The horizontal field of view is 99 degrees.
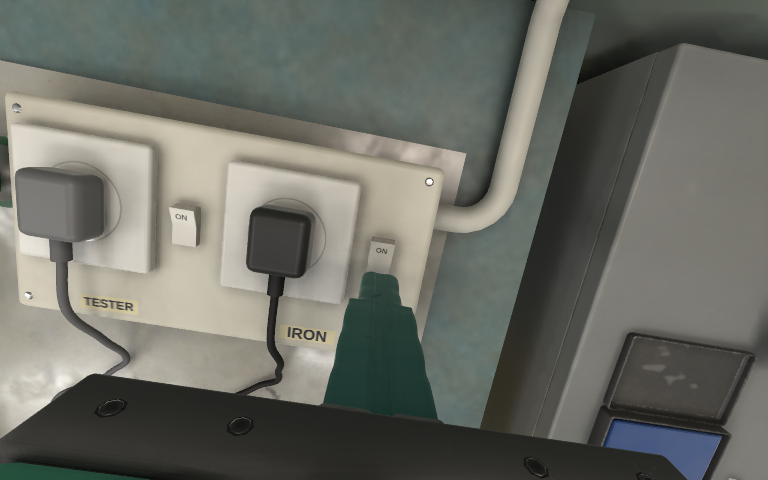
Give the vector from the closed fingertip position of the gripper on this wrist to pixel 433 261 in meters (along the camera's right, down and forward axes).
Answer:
(0.045, -0.014, 0.067)

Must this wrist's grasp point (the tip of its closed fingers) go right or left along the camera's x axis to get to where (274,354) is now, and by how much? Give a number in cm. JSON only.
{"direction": "left", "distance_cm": 7.0}

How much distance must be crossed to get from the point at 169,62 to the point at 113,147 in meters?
0.083

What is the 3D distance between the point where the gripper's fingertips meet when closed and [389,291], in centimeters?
3.3

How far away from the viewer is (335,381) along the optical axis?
9.7 cm

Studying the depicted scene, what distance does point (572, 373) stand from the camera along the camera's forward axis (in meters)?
0.290

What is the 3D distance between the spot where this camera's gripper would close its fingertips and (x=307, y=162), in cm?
9.4

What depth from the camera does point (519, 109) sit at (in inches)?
8.99

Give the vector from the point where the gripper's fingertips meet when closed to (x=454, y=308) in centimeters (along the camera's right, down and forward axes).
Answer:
(6.5, 2.7, 8.0)

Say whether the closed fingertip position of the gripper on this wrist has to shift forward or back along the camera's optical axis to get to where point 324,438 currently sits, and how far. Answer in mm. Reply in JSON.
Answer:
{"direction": "back", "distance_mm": 142}

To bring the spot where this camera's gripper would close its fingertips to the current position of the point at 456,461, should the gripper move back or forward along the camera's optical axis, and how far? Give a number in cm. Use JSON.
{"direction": "back", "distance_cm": 14.2}

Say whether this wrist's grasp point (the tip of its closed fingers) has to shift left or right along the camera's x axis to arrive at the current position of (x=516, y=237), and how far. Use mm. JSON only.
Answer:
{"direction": "right", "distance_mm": 113}

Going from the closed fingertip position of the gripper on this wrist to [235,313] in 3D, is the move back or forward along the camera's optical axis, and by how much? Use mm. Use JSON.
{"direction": "forward", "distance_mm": 31}

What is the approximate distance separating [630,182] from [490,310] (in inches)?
5.82

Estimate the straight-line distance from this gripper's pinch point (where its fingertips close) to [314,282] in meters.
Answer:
0.046

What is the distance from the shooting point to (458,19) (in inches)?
9.31

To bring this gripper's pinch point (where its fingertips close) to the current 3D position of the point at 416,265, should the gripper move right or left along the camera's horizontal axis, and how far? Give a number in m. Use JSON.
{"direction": "right", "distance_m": 0.026}

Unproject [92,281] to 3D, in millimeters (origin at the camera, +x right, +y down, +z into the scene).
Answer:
(-202, 29, 230)

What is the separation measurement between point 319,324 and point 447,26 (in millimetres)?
232

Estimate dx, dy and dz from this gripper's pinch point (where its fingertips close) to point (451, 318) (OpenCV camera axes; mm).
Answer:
(62, 36, 82)
